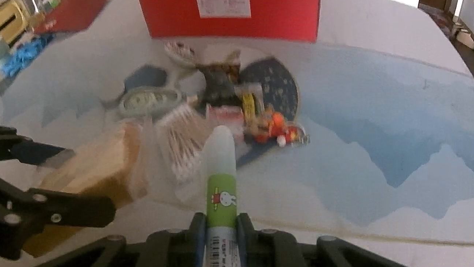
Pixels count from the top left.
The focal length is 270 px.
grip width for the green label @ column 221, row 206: 0.6 inches
